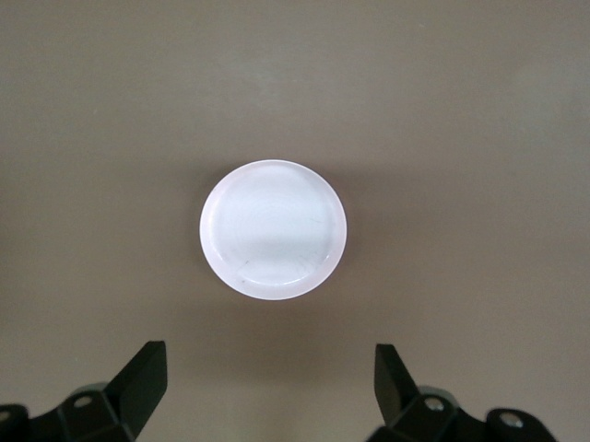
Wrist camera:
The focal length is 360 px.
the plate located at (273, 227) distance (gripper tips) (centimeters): 30.9
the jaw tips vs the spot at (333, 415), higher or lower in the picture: higher
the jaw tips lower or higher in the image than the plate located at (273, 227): lower
